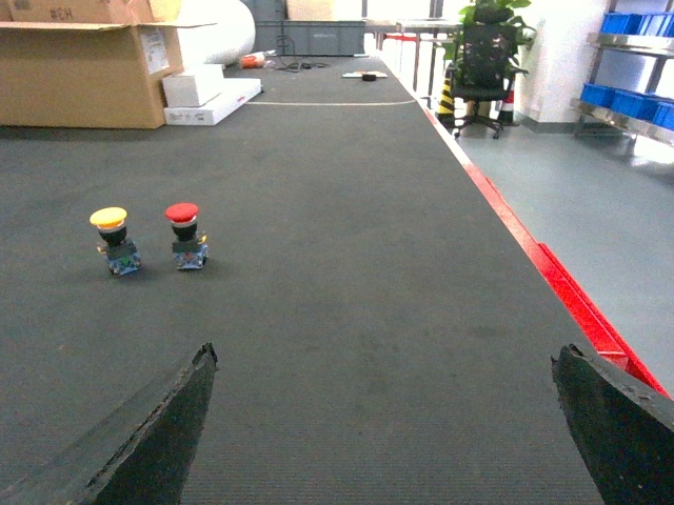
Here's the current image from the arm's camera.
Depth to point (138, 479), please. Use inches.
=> 2.7 inches
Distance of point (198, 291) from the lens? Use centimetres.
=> 48.7 centimetres
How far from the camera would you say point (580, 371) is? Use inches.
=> 3.6 inches
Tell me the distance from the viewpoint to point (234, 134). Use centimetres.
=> 108.5 centimetres
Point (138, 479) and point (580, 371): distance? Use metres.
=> 0.088 metres
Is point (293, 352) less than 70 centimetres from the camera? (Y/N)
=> Y
